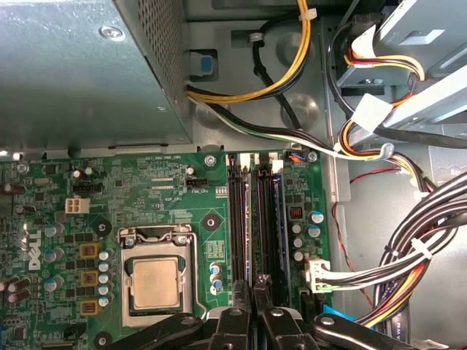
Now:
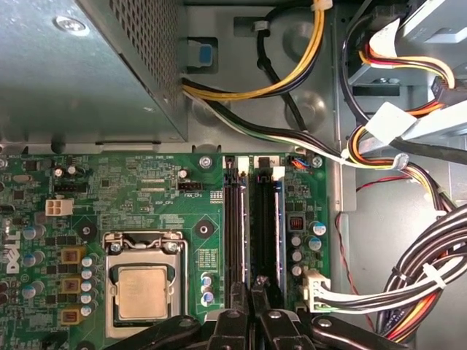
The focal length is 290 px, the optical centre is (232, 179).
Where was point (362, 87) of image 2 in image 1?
[350, 89]
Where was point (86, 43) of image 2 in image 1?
[120, 47]
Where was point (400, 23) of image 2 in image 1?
[376, 28]
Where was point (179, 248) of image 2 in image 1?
[188, 240]
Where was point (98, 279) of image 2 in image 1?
[114, 272]
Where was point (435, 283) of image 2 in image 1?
[423, 254]
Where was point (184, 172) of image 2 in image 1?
[191, 169]
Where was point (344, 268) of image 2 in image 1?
[342, 253]
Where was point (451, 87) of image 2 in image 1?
[422, 79]
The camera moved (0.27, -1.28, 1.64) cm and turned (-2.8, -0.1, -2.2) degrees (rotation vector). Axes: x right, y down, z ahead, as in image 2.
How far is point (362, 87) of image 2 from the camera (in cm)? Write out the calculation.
Match in image 1: (350, 89)
Lens distortion: small
Corrected for the turn = (350, 89) rotated by (2.8, 0.1, 2.2) degrees = (356, 78)
Shift in y = 78 - 87 = -9 px, too small to triangulate
Depth ~ 19.9 cm
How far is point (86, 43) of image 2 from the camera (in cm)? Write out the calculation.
Match in image 1: (120, 47)
Lens distortion: small
Corrected for the turn = (120, 47) rotated by (2.8, 0.1, 2.2) degrees = (123, 25)
Shift in x = 123 - 86 = 37 px
Pixels from centre = 123 - 232 = -109 px
Depth = (focal length * move right - pixels from centre * move ahead) / shift = (290 * 0.27 - (-109) * 1.64) / 37 = (78.3 - (-178.76)) / 37 = 257.06 / 37 = 6.9 cm
